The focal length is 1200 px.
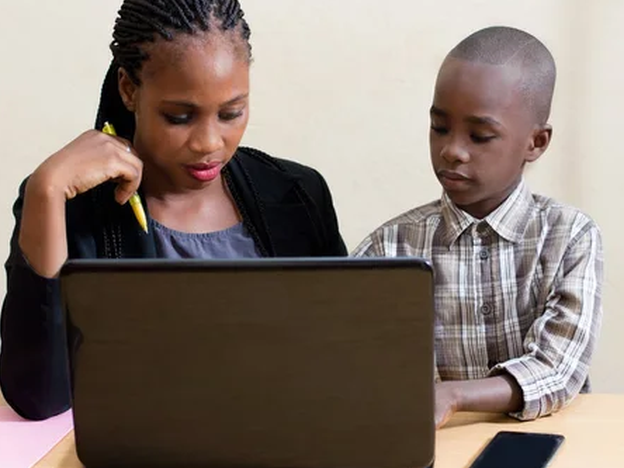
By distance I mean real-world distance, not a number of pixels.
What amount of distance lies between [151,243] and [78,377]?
460 mm

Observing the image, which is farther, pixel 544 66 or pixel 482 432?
pixel 544 66

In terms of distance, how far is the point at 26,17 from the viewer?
8.76 ft

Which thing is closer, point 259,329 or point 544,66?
point 259,329

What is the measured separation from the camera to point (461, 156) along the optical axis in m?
1.59

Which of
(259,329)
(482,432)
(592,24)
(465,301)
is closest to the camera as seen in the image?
(259,329)

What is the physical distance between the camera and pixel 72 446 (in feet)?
4.33

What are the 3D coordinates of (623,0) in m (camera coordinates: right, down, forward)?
(0.65, -0.48, 2.50)

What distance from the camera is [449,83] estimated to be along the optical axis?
1635mm

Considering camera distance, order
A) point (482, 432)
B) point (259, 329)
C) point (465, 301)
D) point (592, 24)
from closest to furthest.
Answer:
point (259, 329), point (482, 432), point (465, 301), point (592, 24)

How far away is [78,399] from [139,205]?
1.44ft

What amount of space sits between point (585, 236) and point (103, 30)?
142 centimetres

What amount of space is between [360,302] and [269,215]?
0.60m

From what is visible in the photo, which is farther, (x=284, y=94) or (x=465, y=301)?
(x=284, y=94)

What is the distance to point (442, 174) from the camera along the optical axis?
1613 millimetres

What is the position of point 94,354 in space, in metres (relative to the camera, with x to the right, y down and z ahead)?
(-0.21, 0.12, 1.14)

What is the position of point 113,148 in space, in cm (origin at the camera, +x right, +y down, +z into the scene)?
(-25, -11, 149)

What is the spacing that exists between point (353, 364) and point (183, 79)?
495mm

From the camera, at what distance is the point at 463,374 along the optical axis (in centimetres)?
164

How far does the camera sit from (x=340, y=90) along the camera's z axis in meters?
2.60

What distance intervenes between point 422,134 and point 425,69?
14 centimetres

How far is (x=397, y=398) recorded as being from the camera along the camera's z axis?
1133 mm

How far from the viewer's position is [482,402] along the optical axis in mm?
1370
